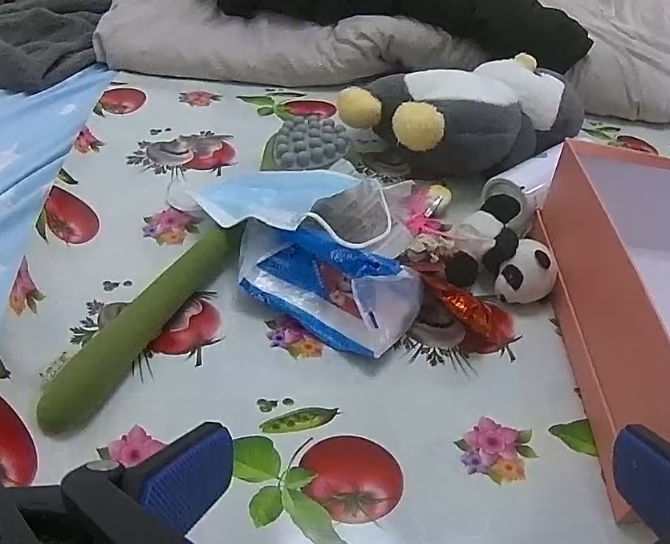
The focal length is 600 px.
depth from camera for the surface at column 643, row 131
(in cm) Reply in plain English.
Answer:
Relative to the camera, the surface at column 643, row 131 sits at a depth of 87.5 cm.
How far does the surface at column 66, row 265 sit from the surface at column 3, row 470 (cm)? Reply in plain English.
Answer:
A straight line from the surface at column 3, row 470 to the surface at column 66, row 265 would be 21.4 cm long.
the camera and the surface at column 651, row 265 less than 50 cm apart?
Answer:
Nope
